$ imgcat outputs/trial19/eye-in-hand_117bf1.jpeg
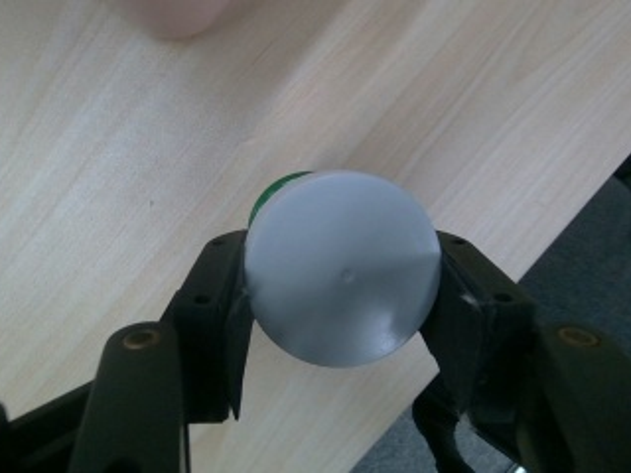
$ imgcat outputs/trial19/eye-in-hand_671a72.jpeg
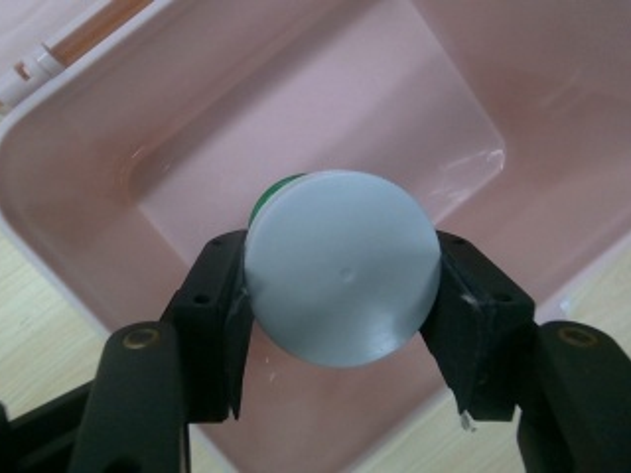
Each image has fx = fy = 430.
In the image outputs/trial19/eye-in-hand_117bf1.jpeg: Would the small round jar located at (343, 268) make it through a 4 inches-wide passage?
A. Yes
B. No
A. Yes
